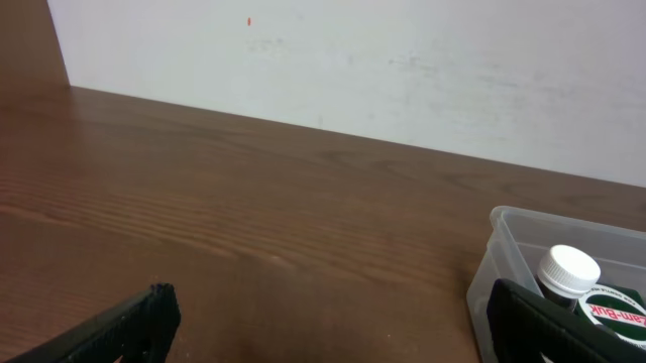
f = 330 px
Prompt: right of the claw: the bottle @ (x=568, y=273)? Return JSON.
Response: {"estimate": true}

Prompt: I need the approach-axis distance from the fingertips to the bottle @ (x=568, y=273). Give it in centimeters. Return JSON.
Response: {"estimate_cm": 8.3}

